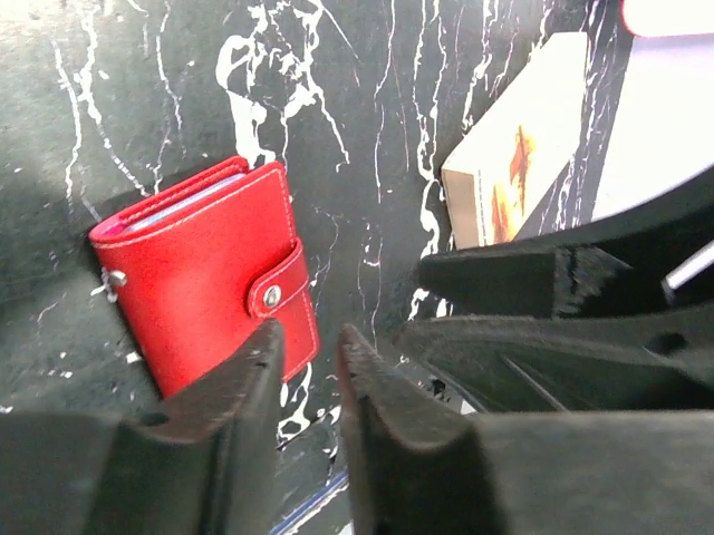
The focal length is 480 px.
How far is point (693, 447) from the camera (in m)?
0.03
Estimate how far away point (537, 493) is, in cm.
3.0
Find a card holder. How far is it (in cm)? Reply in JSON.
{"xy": [200, 250], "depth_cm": 18.0}
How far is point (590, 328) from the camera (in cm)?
14.3
